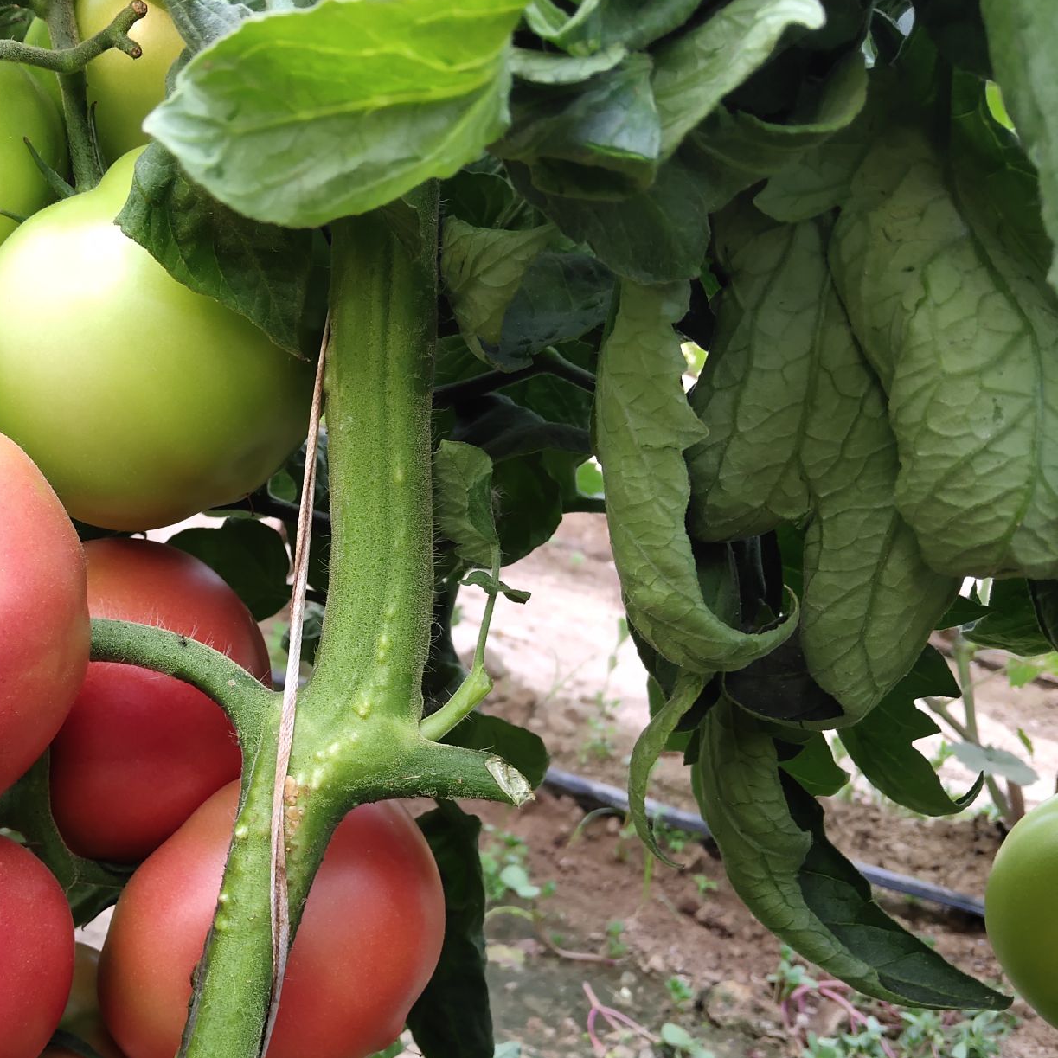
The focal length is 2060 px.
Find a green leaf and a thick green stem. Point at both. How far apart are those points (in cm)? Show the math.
Green leaf: at (809, 458), depth ≈ 36.4 cm
Thick green stem: at (376, 464), depth ≈ 36.5 cm
Difference in the image plane ≈ 7.6 cm
Depth difference = 36.5 - 36.4 = 0.1 cm
Straight-line distance = √(difference in the image plane² + depth difference²) = √(7.6² + 0.1²) = 7.6 cm
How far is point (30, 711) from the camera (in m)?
0.360
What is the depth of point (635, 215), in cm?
32.4
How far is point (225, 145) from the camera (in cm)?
29.2
